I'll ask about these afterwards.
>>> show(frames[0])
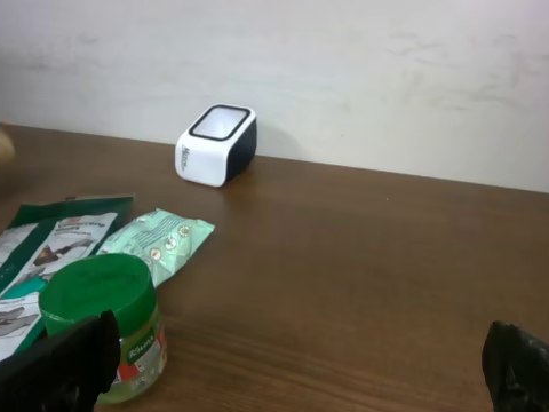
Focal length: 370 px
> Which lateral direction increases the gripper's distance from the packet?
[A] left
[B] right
[B] right
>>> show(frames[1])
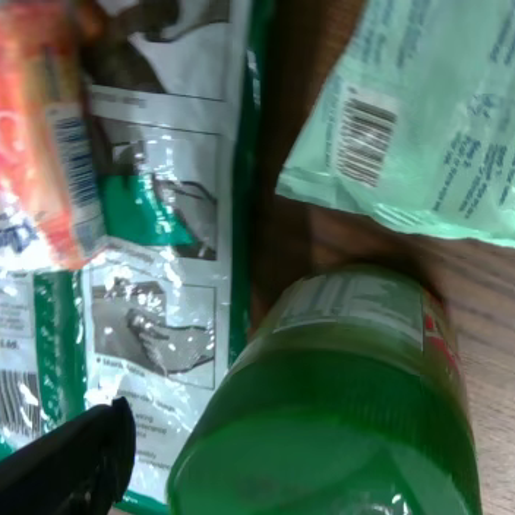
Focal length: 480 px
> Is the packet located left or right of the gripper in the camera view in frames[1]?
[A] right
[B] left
[A] right
